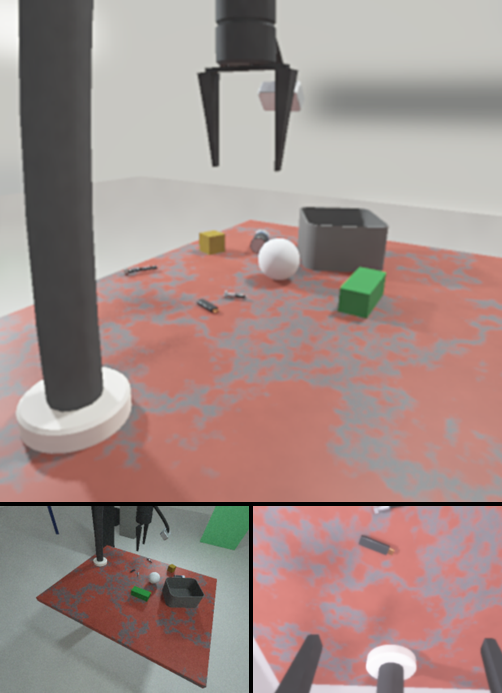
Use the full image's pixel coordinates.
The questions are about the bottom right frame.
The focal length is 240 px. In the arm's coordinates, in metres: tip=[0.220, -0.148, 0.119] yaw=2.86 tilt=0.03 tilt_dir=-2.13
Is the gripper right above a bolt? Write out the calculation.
Bolt: at (387, 506)
Going straight down, the gripper lands at: (403, 509)
Gap right in the image ~ -0.016 m
Gap up in the image ~ 0.006 m
Image right, in the arm's axes = (cos(yaw), sin(yaw)) = (cos(2.86), sin(2.86)) = (-0.961, 0.278)
Image up, in the arm's axes = (-sin(yaw), cos(yaw)) = (-0.278, -0.961)
Move = gap right * image right + gap up * image up = -0.016 * (-0.961, 0.278) + 0.006 * (-0.278, -0.961) = (0.014, -0.010) m
New position = tip + move = (0.220, -0.148) + (0.014, -0.010) = (0.234, -0.158) m
Distance to move = sqrt(0.014**2 + (-0.010)**2) = 0.017 m
Lined up (within 0.02 m)? 0.017 < 0.02, so yes
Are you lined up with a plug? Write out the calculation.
Plug: at (376, 546)
Going straight down, the gripper lands at: (403, 509)
Gap right in the image ~ -0.032 m
Gap up in the image ~ -0.040 m
Image right, in the arm's axes = (cos(yaw), sin(yaw)) = (cos(2.86), sin(2.86)) = (-0.961, 0.278)
Image up, in the arm's axes = (-sin(yaw), cos(yaw)) = (-0.278, -0.961)
Move = gap right * image right + gap up * image up = -0.032 * (-0.961, 0.278) + (-0.040) * (-0.278, -0.961) = (0.042, 0.030) m
New position = tip + move = (0.220, -0.148) + (0.042, 0.030) = (0.262, -0.118) m
Distance to move = sqrt(0.042**2 + 0.030**2) = 0.052 m
Lined up (within 0.02 m)? 0.052 >= 0.02, so no
